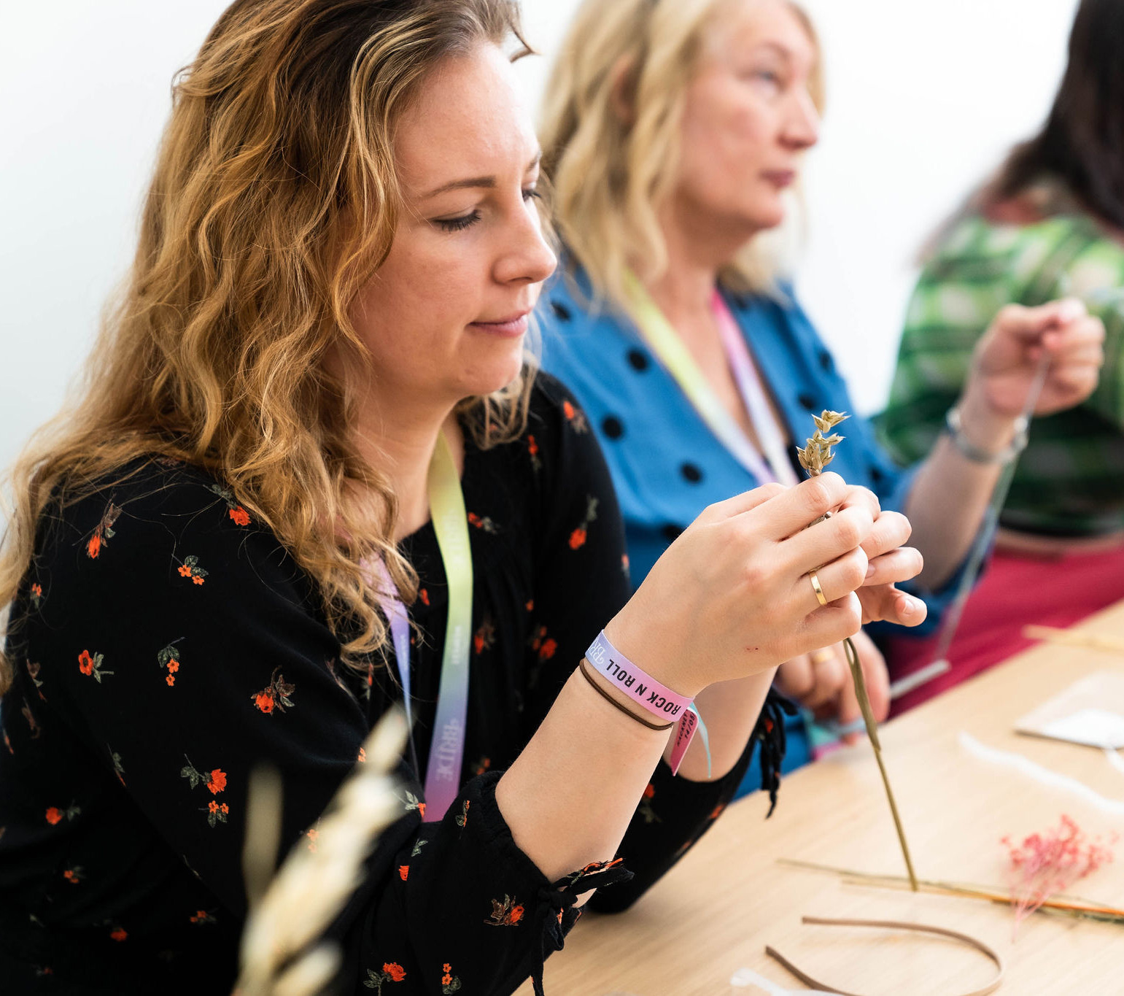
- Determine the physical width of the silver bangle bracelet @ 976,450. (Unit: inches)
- 2.8 in
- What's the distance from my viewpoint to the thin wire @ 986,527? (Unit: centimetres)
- 163.1 cm
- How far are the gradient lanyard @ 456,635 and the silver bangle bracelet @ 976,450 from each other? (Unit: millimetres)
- 641 mm
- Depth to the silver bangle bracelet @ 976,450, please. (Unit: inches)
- 62.7 in
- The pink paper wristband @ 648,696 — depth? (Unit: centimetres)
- 89.8 cm
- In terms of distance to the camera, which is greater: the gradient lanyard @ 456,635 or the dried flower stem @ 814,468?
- The gradient lanyard
